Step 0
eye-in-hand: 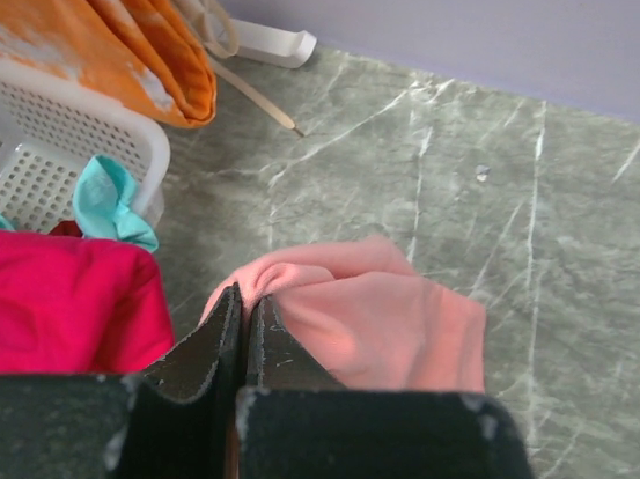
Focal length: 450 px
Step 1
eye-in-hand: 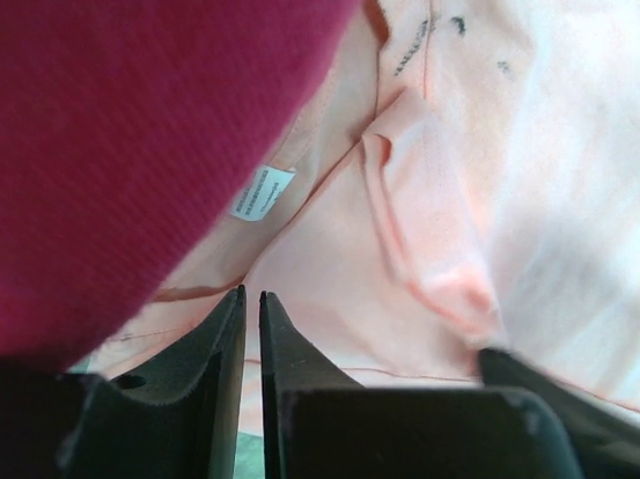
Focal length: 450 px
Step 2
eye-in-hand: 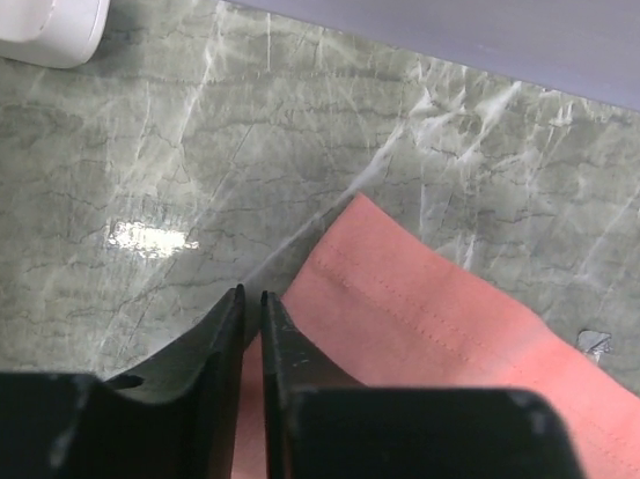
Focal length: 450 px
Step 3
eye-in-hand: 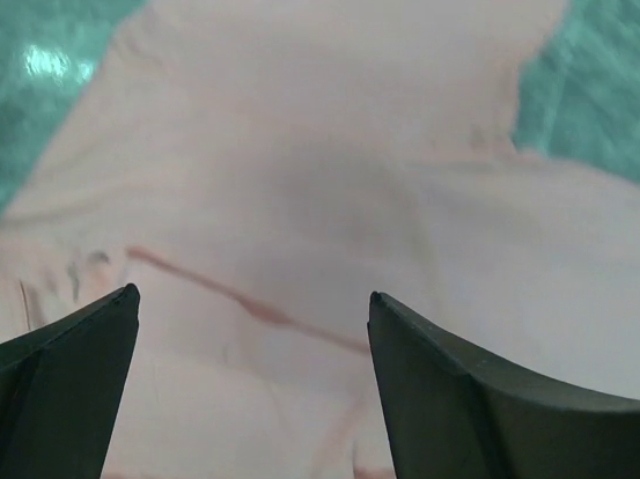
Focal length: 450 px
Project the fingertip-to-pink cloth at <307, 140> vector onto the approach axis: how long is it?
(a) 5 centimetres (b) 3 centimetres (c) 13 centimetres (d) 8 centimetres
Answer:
c
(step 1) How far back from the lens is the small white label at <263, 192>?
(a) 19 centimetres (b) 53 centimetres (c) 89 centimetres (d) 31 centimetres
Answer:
a
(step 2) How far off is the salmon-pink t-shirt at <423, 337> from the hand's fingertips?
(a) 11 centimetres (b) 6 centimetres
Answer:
b
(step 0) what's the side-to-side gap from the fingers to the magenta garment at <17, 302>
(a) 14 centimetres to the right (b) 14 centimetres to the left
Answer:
b
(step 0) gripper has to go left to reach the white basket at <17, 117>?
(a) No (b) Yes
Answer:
b
